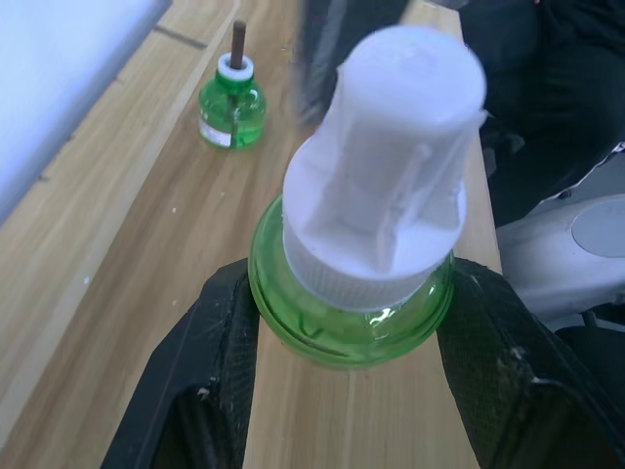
To place the white cap near [374, 199] at the bottle near [230, 98], would a person move it down or up in the picture? up
Robot gripper fingers open to 0.5 in: is the white cap near [374, 199] too wide to fit between them? Answer yes or no. yes
Relative to the white cap near [374, 199], tell me if the bottle near [230, 98] is right or left in the image. left
camera-relative depth of the white cap near [374, 199] versus the bottle near [230, 98]: closer or farther? closer
